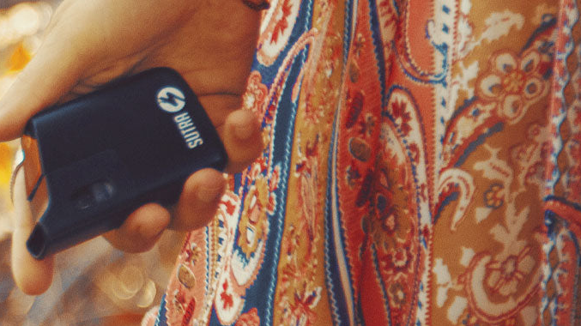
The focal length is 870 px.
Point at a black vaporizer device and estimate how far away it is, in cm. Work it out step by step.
Location: (115, 155)
Edges: (33, 210), (197, 102)
Size in the image = sqrt((197 - 33)^2 + (210 - 102)^2) = 196 px
True size: about 6.9 cm
Depth = focal length * true size / size in the image = 870 * 6.9 / 196 = 30.6 cm
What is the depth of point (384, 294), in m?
0.315
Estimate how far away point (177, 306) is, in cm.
35.3
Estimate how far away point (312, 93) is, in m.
0.314
